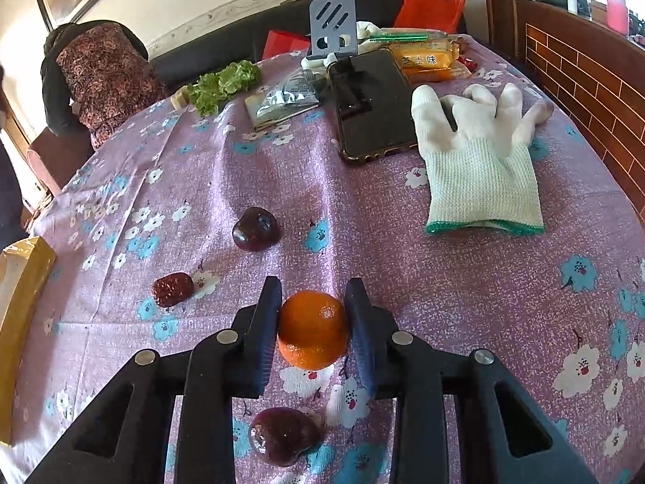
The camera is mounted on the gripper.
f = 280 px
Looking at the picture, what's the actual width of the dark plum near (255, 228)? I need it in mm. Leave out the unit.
30

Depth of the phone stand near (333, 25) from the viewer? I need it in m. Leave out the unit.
0.257

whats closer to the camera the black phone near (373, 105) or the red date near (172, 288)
red date

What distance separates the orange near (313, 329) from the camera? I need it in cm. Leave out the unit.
10.0

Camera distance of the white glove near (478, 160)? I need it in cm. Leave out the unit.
13.1

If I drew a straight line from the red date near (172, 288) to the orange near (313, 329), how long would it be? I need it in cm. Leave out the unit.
11.3

